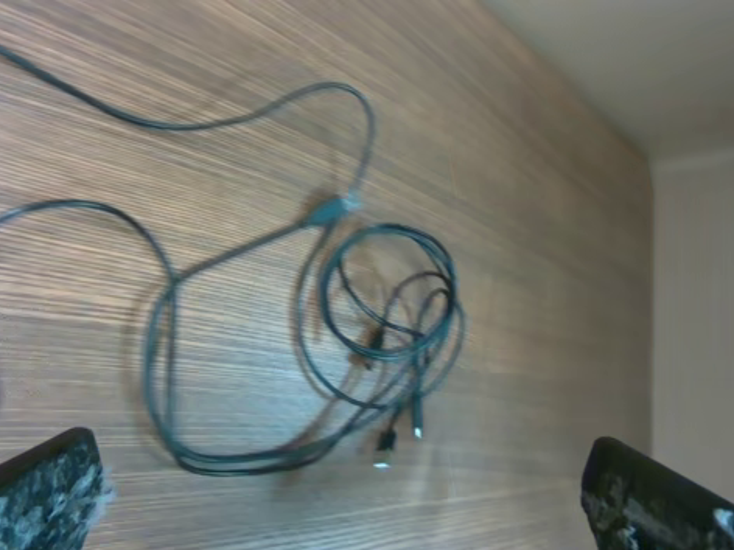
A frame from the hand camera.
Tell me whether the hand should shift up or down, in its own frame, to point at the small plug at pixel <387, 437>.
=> Down.
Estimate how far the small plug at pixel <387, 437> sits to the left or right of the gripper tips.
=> Right: 1.2 in.
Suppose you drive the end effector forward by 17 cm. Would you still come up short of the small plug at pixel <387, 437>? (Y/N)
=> Y.
